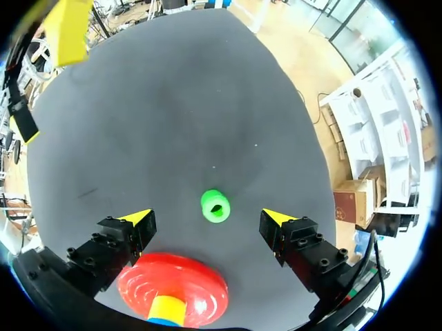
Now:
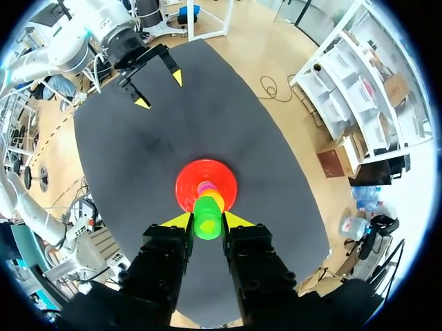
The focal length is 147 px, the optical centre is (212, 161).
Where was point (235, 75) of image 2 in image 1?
[277, 71]
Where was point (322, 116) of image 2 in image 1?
[347, 149]
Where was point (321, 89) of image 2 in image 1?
[354, 119]
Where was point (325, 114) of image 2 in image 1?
[351, 147]
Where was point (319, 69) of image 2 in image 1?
[359, 95]
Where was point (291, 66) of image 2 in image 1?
[323, 84]
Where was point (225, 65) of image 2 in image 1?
[259, 49]
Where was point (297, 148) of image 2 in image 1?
hidden
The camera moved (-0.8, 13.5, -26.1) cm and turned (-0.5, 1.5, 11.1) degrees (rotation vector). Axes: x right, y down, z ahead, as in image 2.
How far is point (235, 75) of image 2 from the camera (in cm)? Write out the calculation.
Match in image 1: (277, 71)
Lens distortion: too large to triangulate
Estimated depth ≈ 46.1 cm
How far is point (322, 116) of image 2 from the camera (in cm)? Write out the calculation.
Match in image 1: (347, 149)
Lens distortion: too large to triangulate
Estimated depth ≈ 116.4 cm
